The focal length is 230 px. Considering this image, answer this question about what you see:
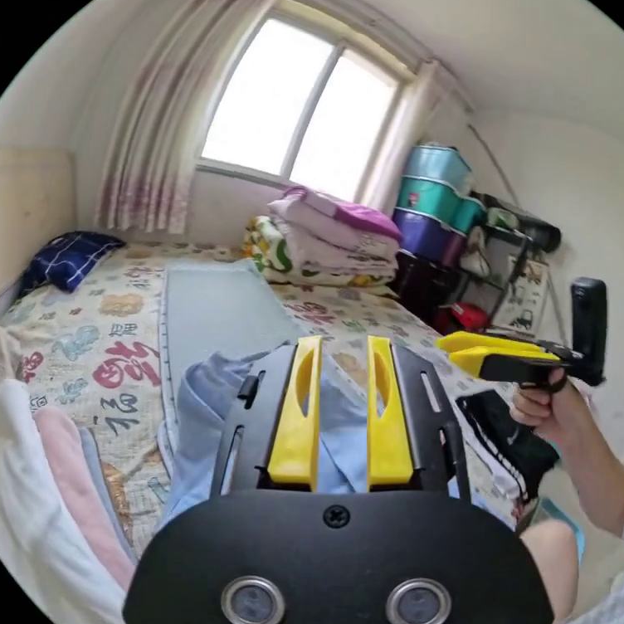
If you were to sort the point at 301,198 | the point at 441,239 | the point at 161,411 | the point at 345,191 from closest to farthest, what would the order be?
the point at 161,411 < the point at 301,198 < the point at 441,239 < the point at 345,191

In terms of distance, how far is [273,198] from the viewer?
168.9cm

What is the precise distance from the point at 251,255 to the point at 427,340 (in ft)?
3.920

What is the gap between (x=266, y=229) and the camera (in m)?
1.316

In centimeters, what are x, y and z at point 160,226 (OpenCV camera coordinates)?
(-100.3, -57.4, 131.9)

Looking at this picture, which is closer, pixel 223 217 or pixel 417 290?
pixel 223 217

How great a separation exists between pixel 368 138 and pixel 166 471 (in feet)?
8.876

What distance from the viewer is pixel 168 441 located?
1.234ft

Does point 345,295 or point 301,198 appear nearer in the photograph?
point 301,198

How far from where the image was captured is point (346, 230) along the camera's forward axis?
1.279 m

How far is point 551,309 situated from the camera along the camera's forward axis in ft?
4.552

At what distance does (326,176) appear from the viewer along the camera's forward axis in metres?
2.011

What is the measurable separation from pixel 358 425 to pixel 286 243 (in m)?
0.966

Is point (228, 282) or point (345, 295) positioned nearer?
point (228, 282)

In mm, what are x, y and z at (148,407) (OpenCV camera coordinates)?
(-378, 202, 433)

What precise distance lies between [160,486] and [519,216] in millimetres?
2643

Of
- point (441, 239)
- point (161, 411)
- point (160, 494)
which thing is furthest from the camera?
point (441, 239)

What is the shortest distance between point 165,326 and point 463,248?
2295mm

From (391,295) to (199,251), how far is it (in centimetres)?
143.0

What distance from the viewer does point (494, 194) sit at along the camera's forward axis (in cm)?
181.5

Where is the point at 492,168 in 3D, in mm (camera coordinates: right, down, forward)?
(1901, -1663, 1794)

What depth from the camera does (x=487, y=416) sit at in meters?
0.543

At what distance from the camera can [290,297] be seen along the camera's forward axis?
1199mm
